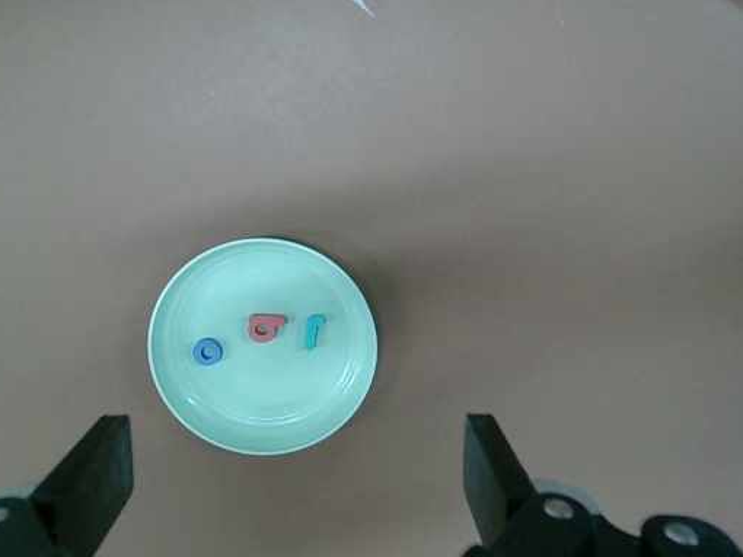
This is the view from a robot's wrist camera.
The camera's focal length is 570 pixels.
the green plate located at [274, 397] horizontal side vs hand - Left.
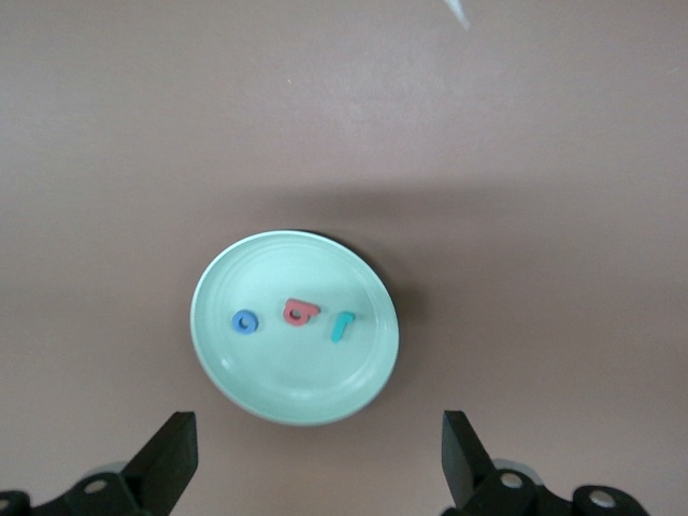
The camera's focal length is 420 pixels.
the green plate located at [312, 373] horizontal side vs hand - Left.
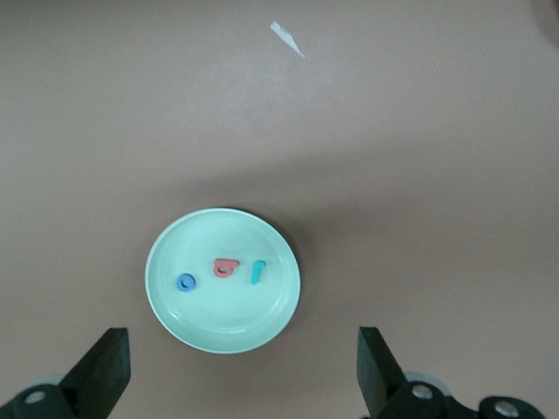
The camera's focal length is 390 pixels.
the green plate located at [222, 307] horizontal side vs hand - Left.
